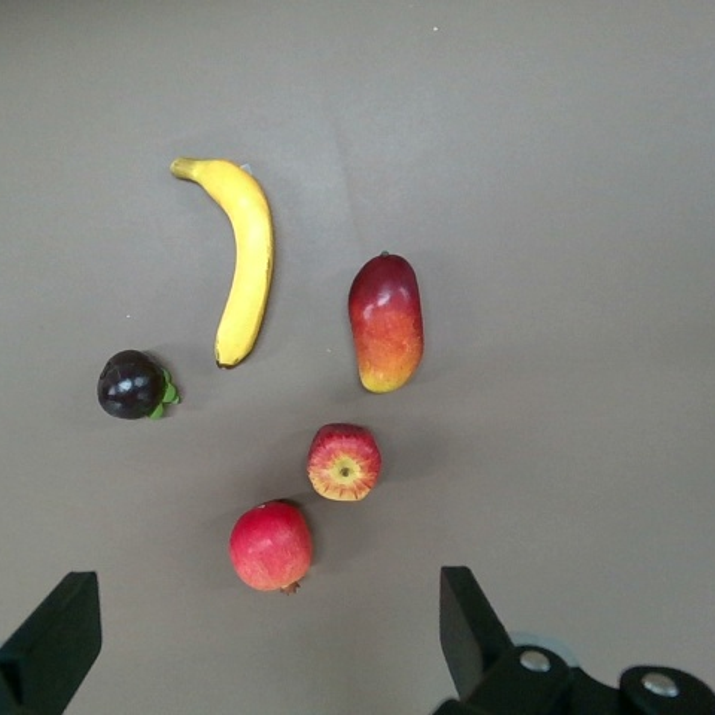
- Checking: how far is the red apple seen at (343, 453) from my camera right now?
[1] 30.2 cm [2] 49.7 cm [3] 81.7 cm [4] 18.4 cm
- 2
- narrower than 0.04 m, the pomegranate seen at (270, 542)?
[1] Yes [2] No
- 2
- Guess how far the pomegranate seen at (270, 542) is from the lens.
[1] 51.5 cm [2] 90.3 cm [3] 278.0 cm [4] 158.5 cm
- 1
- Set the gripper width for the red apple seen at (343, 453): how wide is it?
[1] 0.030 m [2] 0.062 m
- 2
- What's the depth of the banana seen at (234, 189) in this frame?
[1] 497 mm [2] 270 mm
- 1
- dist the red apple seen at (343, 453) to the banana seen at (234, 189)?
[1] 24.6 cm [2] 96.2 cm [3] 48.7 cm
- 1
